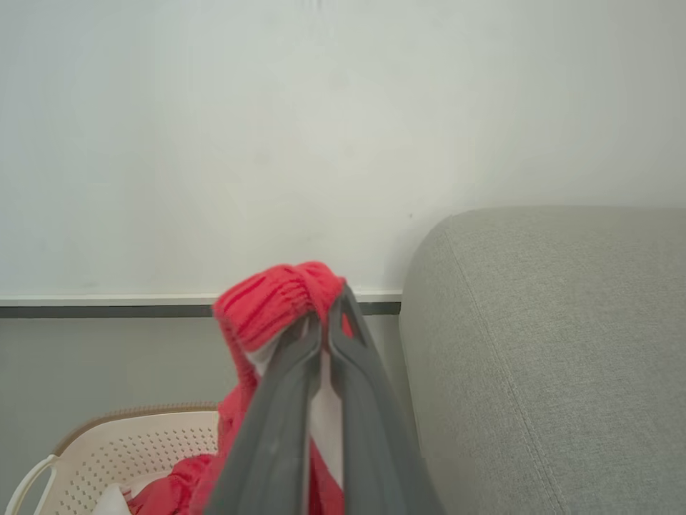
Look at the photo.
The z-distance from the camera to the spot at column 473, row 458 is 31cm.
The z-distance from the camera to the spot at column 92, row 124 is 59cm.
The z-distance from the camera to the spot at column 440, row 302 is 45cm.
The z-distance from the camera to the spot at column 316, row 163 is 63cm.
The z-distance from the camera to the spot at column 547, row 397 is 29cm.
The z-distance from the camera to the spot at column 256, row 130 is 60cm.
